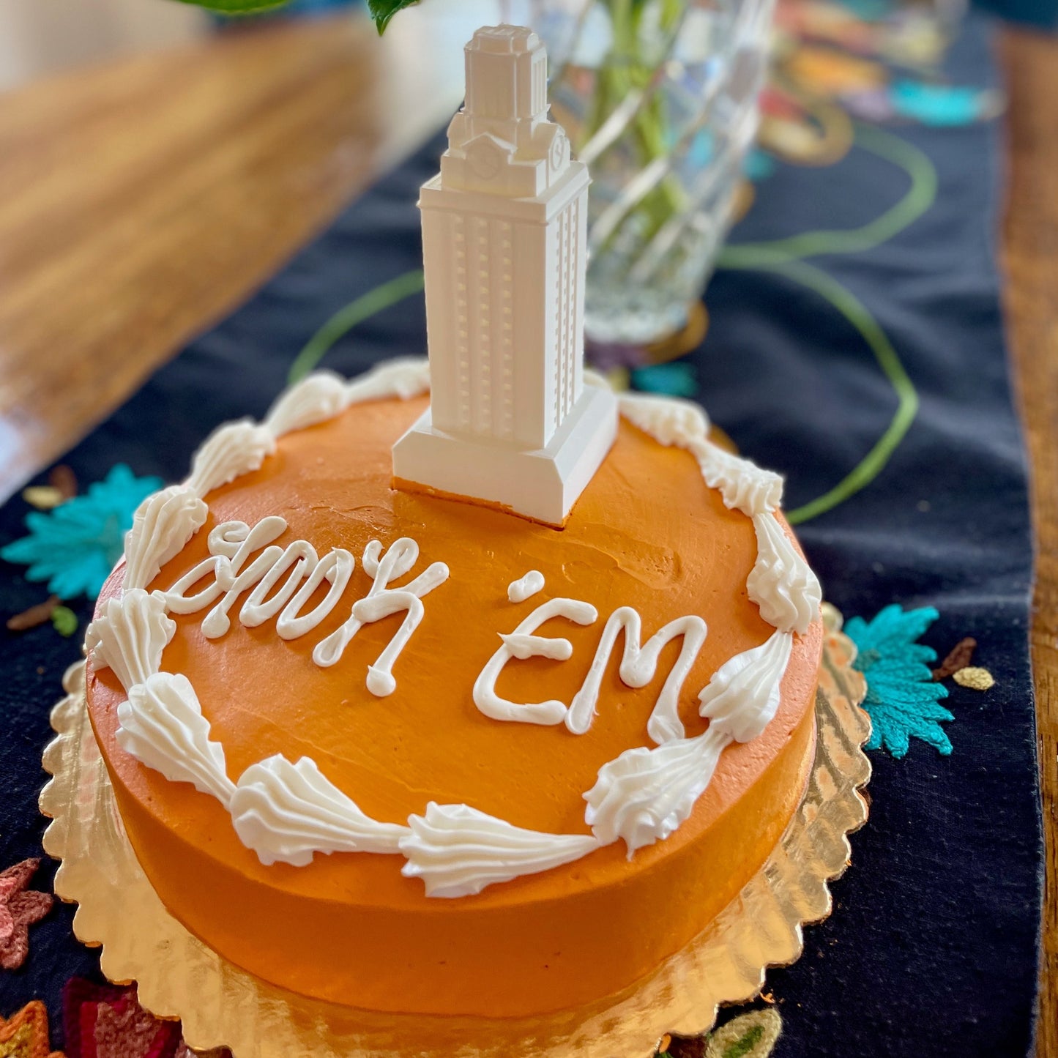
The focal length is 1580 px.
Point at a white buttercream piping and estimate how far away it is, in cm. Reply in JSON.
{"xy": [480, 850], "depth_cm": 43.3}
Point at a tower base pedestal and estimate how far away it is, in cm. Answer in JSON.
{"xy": [513, 468], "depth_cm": 50.5}
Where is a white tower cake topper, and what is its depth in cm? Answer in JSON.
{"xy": [508, 301], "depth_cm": 47.9}
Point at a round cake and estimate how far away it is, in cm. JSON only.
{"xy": [452, 705], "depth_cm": 46.4}
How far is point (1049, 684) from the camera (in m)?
0.56
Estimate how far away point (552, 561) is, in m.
0.50
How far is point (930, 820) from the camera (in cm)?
51.7
